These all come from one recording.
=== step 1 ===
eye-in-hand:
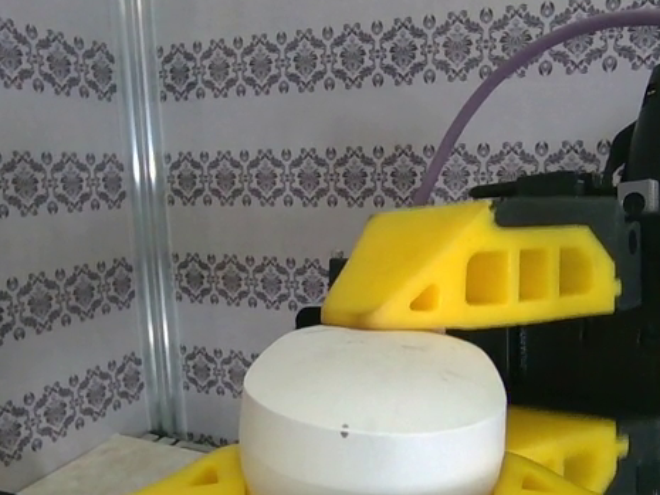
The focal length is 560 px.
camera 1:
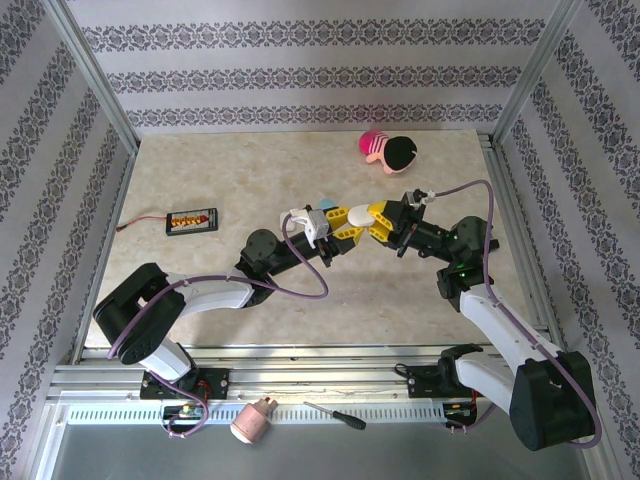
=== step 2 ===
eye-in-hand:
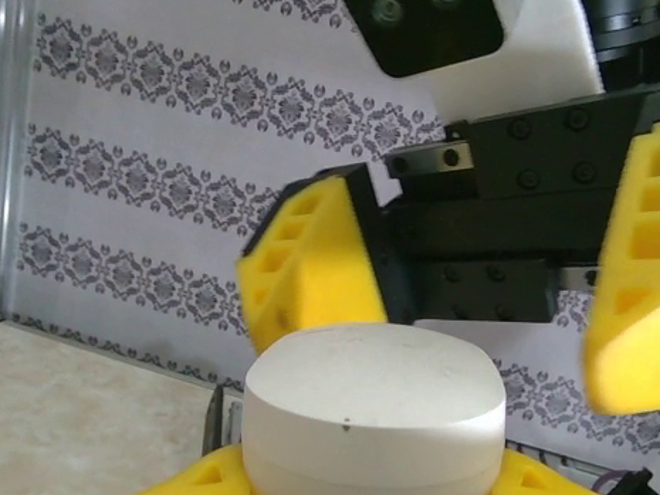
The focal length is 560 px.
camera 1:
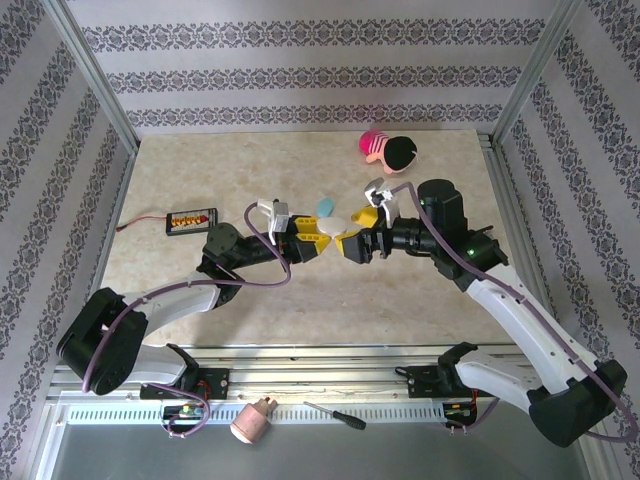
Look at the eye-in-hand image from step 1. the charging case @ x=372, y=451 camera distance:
0.07 m
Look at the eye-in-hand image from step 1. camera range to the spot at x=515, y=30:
0.57 m
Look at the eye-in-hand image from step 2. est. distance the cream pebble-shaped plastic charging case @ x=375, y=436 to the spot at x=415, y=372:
0.02 m
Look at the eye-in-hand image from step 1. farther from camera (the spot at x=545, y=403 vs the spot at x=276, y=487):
The spot at x=545, y=403
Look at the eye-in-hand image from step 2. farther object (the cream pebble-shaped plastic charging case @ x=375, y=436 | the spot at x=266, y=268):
The spot at x=266, y=268
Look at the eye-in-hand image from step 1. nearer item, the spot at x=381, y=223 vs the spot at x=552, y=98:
The spot at x=381, y=223
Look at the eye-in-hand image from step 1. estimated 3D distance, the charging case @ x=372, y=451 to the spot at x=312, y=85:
0.64 m
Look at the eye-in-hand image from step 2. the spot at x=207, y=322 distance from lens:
0.76 m
